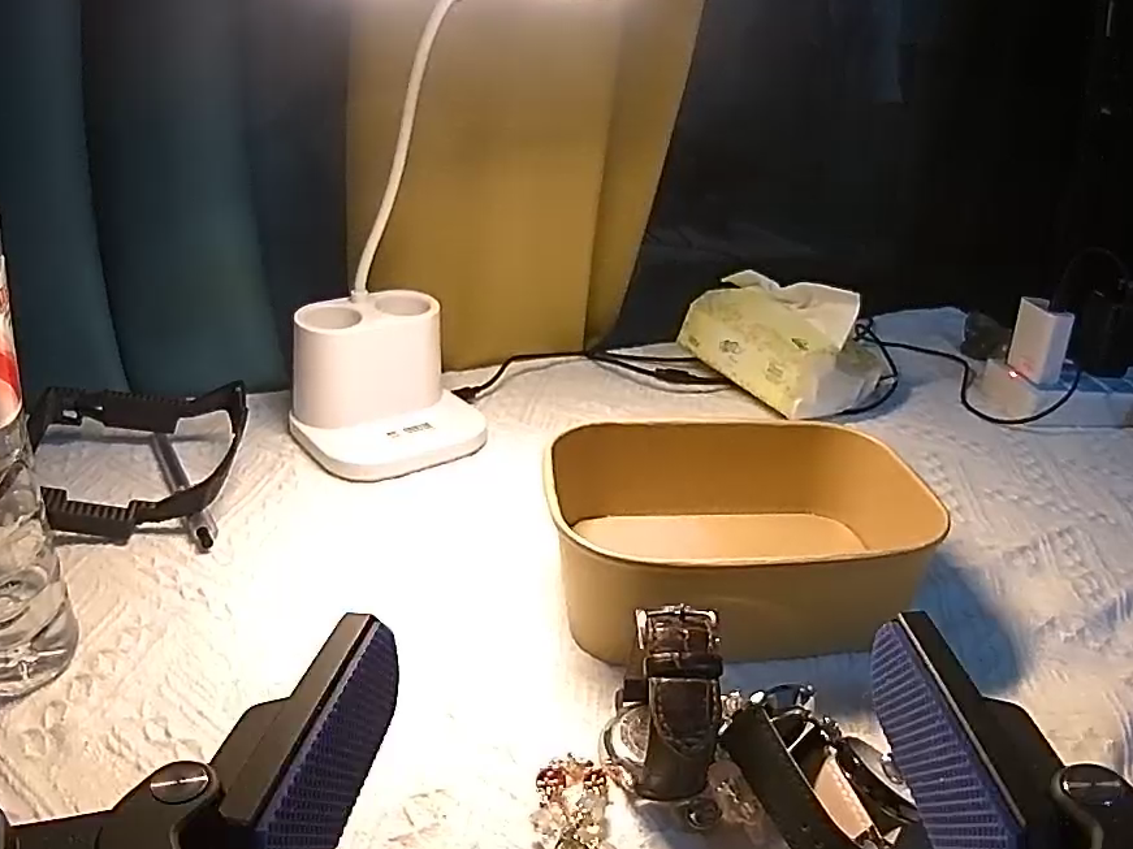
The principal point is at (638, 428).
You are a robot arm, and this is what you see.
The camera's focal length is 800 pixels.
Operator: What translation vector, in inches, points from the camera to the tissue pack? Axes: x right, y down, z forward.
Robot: 3.7, -1.4, 20.0
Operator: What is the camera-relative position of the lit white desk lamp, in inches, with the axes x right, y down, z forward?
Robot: -5.7, -0.4, 17.4
